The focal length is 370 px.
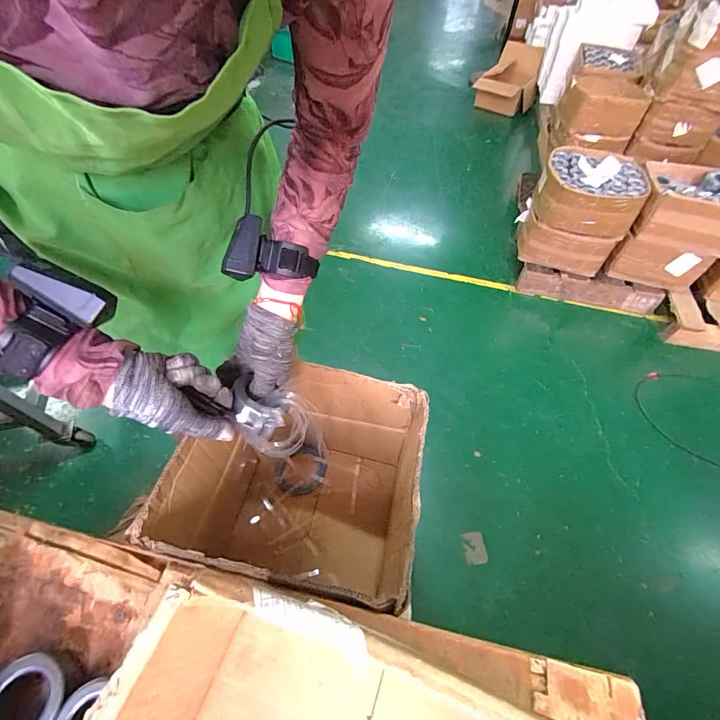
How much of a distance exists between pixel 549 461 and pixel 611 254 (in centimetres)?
85.3

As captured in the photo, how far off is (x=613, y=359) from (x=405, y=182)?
4.310 feet

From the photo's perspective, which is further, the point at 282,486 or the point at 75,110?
the point at 282,486

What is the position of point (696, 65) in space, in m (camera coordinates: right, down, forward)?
(1.386, -1.213, 1.544)

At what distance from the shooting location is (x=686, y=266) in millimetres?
1424

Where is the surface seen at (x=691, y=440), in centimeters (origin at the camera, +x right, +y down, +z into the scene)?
(110.0, 26.8, 124.3)

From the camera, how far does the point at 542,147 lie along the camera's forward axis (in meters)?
2.11

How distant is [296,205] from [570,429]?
1233 mm

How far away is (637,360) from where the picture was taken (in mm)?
1450

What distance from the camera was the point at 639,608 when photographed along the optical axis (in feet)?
3.19

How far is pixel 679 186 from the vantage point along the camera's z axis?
4.516 ft

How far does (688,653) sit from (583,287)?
118.8 centimetres

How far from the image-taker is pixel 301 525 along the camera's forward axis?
718mm

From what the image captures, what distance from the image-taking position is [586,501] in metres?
1.13

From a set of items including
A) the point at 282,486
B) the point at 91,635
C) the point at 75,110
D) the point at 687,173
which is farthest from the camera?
the point at 687,173

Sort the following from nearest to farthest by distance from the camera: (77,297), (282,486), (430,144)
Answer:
(77,297), (282,486), (430,144)

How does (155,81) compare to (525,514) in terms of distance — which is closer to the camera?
(155,81)

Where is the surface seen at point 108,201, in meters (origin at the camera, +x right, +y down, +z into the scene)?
(-0.262, -0.166, 0.391)

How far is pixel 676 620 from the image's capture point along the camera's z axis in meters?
0.97

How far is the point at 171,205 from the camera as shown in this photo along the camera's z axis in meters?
0.40

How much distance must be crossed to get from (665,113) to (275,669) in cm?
240.1

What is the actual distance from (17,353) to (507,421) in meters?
1.25

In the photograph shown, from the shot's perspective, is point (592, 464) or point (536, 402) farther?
point (536, 402)
